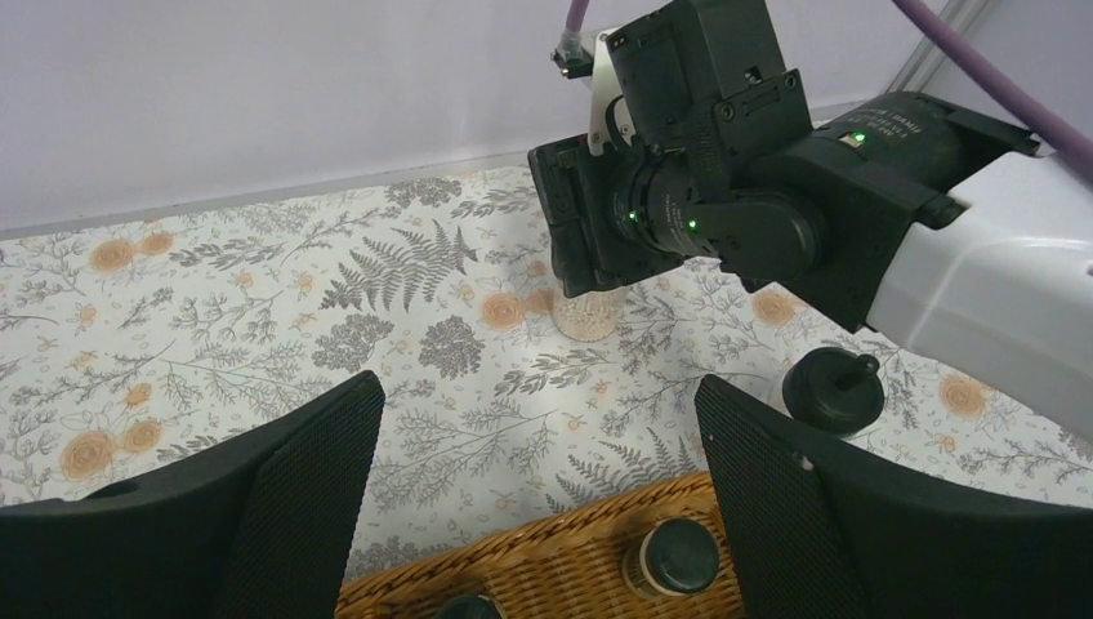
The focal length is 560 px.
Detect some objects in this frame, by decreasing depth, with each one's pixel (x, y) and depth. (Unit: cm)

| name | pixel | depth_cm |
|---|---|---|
| brown wicker basket | [566, 565] | 41.2 |
| jar with black lid | [679, 556] | 31.7 |

